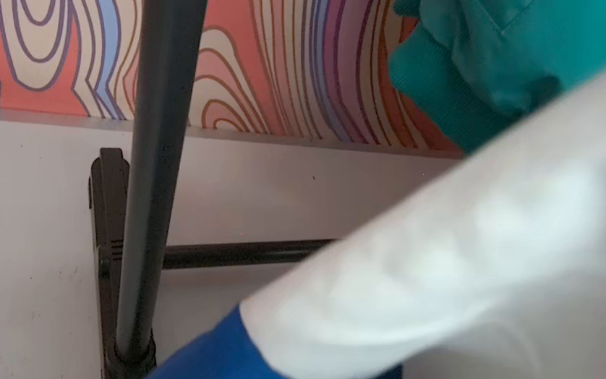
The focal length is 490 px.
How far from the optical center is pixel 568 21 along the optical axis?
9.20 inches

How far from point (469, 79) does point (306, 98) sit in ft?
1.137

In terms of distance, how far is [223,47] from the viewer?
20.81 inches

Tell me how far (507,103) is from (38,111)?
46.1 cm

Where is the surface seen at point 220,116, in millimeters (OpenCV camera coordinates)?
(-104, -82, 585)

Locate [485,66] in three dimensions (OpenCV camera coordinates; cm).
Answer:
(8.6, -5.5, 25.8)

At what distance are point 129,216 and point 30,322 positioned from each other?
189 mm

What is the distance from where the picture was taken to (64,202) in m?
0.421

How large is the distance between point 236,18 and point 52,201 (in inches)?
10.08

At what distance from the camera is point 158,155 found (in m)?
0.195

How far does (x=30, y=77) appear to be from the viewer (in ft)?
1.567

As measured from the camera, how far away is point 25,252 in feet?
1.224

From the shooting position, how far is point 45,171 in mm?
437

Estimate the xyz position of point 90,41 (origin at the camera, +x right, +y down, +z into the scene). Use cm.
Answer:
(-22.0, -14.2, 47.7)

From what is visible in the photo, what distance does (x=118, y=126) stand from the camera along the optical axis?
53.0 centimetres

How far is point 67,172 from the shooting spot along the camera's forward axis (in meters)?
0.445
